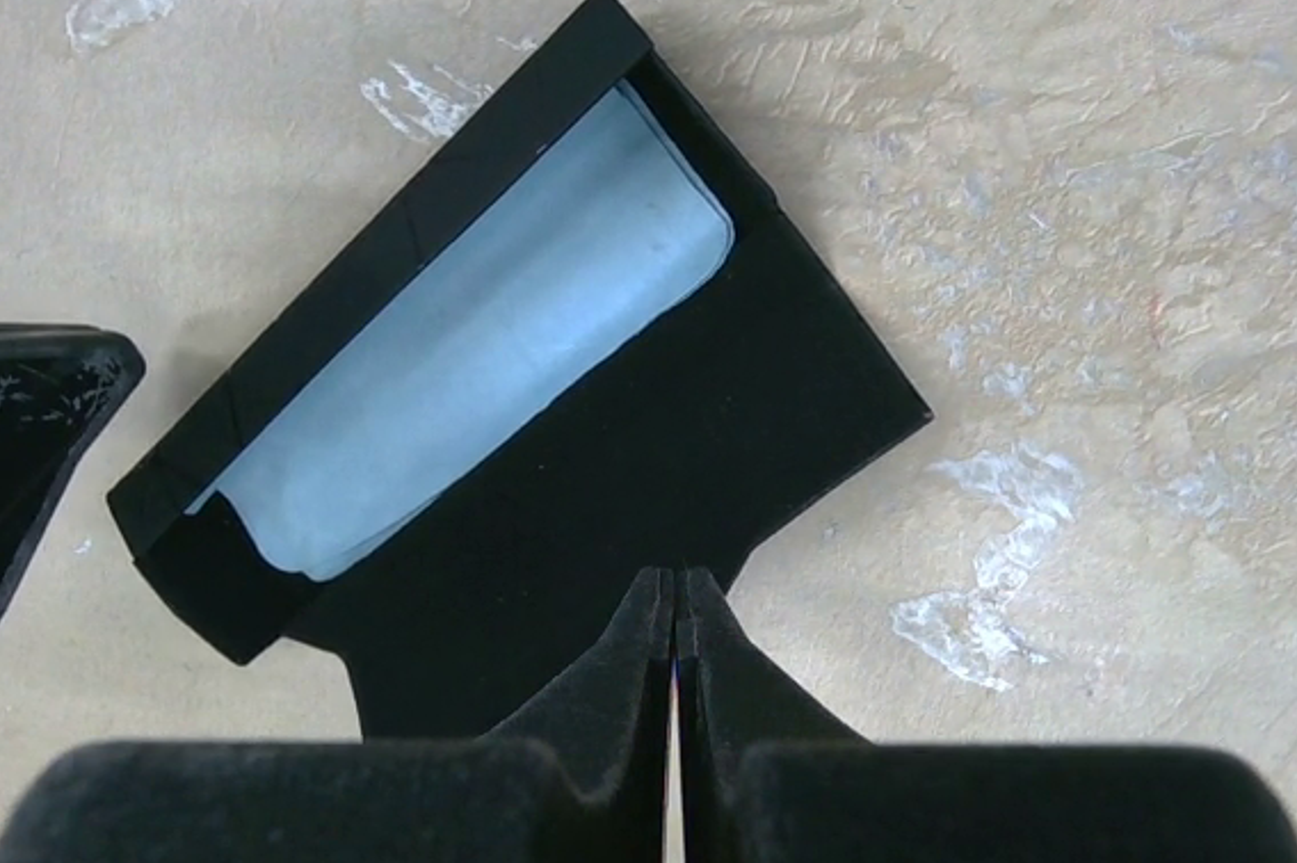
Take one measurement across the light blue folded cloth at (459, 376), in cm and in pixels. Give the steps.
Real size ≈ 14.2 cm
Edges: (267, 561), (684, 160)
Size in pixels = √((684 − 267)² + (561 − 160)²) = 579 px
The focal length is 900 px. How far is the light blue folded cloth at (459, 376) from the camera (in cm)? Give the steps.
Distance = focal length × real size ÷ size in pixels = 900 × 14.2 ÷ 579 = 22.1 cm
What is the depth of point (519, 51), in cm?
19.4
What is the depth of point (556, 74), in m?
0.167
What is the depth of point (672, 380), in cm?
20.5
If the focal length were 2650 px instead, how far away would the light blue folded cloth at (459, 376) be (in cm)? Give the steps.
Distance = focal length × real size ÷ size in pixels = 2650 × 14.2 ÷ 579 = 65.0 cm
